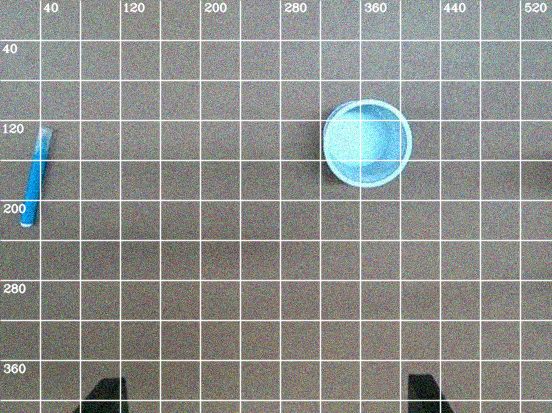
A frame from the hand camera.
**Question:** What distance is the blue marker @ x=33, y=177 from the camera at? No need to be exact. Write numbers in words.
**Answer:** six hundred ten millimetres

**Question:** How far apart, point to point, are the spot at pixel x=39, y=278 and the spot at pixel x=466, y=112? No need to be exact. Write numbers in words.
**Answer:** five hundred ninety-one millimetres

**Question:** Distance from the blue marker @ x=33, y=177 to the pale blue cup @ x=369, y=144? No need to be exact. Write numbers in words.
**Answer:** four hundred twenty millimetres

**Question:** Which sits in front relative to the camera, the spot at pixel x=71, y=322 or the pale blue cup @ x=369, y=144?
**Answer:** the pale blue cup @ x=369, y=144

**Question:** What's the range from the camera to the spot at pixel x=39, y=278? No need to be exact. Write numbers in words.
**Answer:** six hundred fifty-two millimetres

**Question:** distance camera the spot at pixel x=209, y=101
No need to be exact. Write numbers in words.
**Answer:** five hundred seventy-nine millimetres

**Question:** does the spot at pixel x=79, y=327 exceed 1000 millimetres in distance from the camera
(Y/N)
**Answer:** N

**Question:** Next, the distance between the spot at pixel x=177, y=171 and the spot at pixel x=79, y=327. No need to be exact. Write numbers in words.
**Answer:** two hundred sixty-five millimetres

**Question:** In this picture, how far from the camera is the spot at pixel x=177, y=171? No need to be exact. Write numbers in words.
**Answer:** six hundred three millimetres

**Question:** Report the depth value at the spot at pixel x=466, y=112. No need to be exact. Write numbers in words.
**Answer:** five hundred fifty-seven millimetres

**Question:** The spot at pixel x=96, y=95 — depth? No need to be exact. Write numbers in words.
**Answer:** five hundred eighty-nine millimetres

